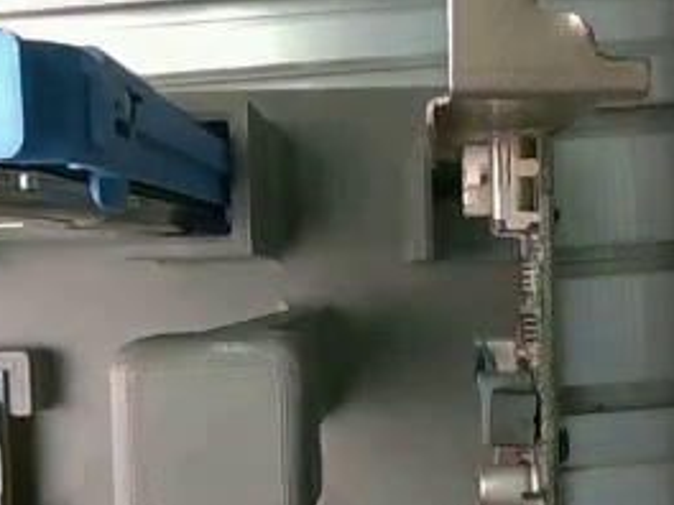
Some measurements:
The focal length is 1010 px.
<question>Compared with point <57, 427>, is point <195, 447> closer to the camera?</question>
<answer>Yes</answer>
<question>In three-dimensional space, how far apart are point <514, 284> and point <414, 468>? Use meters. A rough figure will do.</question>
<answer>0.06</answer>
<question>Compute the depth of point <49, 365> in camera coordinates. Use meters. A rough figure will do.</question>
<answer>0.29</answer>
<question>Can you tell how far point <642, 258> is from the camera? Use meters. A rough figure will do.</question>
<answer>0.28</answer>
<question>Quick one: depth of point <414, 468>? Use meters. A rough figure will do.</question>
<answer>0.28</answer>
